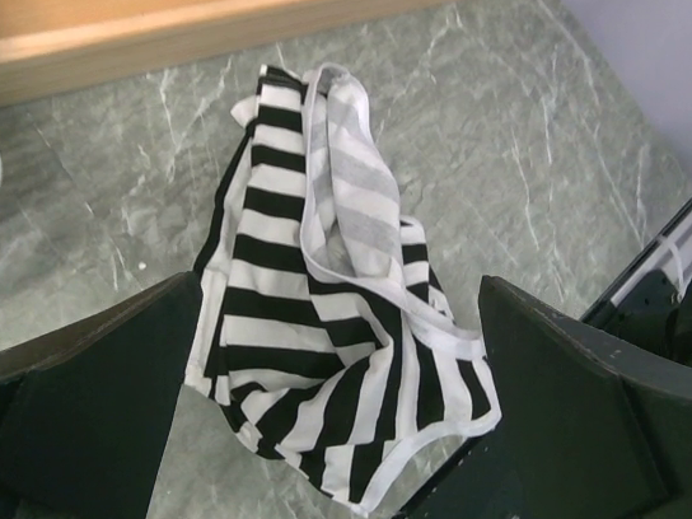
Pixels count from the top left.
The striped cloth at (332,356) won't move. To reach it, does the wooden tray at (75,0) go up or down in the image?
down

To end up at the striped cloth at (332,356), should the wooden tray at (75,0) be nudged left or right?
right

